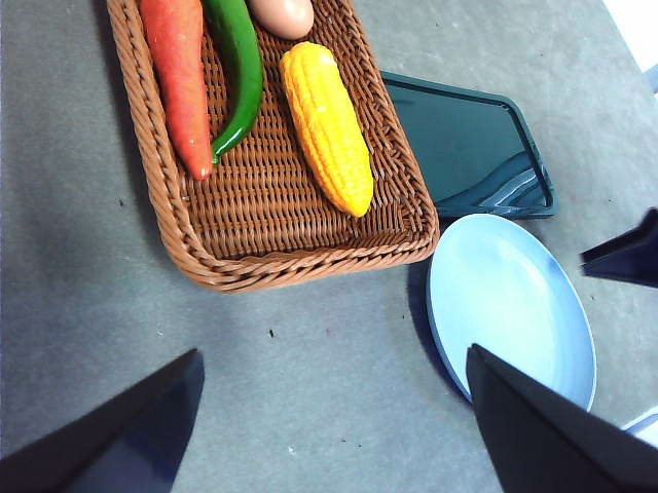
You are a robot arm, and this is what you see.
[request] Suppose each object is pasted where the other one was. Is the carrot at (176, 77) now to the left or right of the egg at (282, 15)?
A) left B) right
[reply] B
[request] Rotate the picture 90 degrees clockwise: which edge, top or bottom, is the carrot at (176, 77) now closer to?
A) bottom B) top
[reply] B
